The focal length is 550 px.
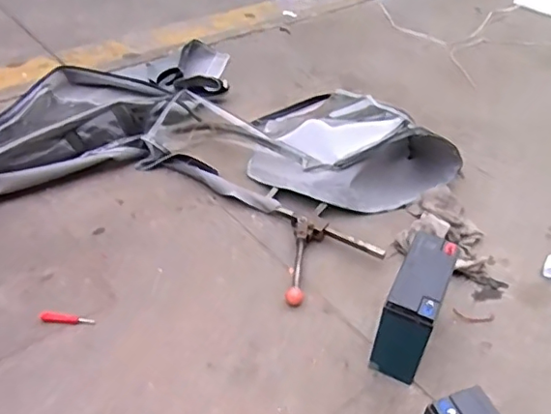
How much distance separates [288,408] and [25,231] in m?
0.614

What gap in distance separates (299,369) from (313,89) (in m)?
0.954

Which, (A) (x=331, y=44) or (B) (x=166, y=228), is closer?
(B) (x=166, y=228)

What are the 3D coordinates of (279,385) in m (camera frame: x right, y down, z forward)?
(0.007, 0.284, 0.883)

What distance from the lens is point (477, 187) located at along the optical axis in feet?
4.288

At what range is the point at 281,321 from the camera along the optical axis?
38.25 inches

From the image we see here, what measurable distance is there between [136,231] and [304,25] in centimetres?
116.3

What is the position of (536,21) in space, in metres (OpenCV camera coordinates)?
(0.988, -0.700, 2.097)

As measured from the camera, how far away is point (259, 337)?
0.944m

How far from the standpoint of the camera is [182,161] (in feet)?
4.230

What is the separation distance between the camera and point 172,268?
41.69 inches

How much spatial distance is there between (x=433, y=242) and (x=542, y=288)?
0.318m

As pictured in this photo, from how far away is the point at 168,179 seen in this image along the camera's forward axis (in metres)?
1.249

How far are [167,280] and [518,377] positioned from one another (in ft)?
2.081

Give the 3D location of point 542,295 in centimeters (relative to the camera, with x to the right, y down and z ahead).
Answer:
(50.8, 16.8, 105.4)

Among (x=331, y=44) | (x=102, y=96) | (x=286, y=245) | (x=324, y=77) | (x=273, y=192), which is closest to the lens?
(x=286, y=245)

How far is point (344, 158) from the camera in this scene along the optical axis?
47.11 inches

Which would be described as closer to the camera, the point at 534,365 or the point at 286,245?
the point at 534,365

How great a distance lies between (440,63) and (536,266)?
898mm

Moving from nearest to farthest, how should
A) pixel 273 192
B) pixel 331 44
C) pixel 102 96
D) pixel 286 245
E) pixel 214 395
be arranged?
pixel 214 395 → pixel 286 245 → pixel 273 192 → pixel 102 96 → pixel 331 44

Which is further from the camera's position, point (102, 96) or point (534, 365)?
point (102, 96)

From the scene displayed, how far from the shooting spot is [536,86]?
1673 millimetres

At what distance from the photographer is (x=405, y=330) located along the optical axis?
2.734ft
